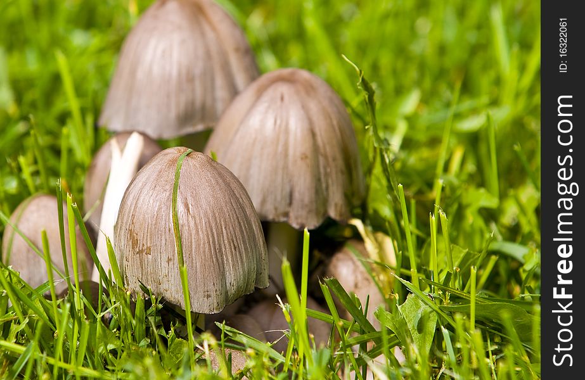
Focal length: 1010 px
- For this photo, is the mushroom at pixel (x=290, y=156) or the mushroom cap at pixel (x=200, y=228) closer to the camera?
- the mushroom cap
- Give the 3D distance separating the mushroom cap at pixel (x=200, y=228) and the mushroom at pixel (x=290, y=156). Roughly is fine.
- 2 inches
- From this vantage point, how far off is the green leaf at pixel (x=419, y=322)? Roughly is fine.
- 11 inches
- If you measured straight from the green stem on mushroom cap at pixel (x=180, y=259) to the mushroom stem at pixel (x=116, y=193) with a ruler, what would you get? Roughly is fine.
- 2 inches
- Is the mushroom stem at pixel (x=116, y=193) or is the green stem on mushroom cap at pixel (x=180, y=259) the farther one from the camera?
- the mushroom stem
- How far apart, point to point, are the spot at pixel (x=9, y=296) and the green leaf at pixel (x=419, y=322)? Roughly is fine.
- 4 inches
